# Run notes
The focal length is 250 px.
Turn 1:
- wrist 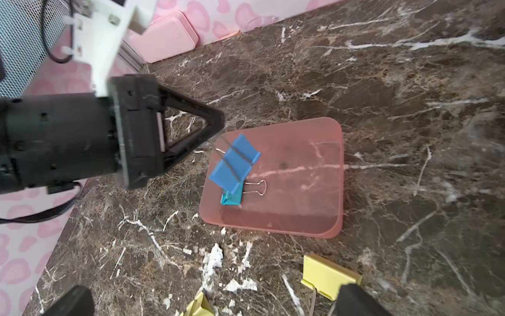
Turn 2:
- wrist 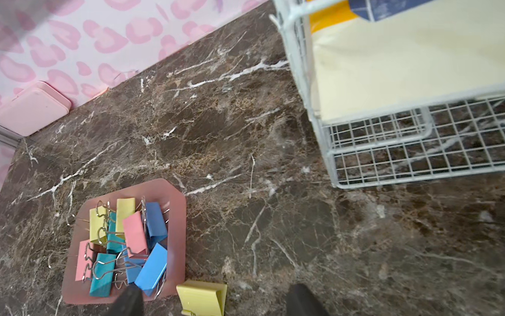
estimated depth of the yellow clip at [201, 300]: 26.2 cm.
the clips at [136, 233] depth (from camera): 30.1 cm.
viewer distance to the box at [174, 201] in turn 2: 30.9 cm.
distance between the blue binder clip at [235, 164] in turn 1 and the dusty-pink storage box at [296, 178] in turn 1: 11.8 cm.
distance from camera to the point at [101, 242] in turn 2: 33.3 cm.
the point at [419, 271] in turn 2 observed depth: 23.0 cm.
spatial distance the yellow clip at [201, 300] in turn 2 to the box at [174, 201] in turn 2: 10.8 cm.
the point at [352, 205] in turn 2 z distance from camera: 26.5 cm.
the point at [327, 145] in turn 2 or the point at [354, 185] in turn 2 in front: The point at [327, 145] in turn 2.
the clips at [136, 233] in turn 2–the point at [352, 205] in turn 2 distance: 24.8 cm.
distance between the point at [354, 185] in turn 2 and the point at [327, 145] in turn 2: 9.6 cm.
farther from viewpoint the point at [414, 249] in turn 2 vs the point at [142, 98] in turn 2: The point at [142, 98] in turn 2.
